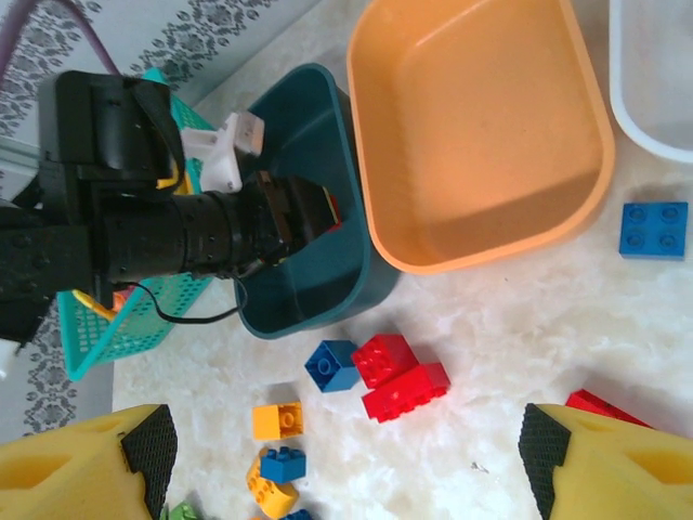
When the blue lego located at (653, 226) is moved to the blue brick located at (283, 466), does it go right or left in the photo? Left
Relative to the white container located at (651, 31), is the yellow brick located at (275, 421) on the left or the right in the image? Left
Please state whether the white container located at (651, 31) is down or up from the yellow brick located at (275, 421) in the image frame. Up
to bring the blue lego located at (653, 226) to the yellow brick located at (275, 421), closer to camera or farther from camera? Farther
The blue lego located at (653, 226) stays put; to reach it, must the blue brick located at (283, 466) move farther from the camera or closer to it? Closer
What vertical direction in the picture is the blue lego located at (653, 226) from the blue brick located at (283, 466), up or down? Up
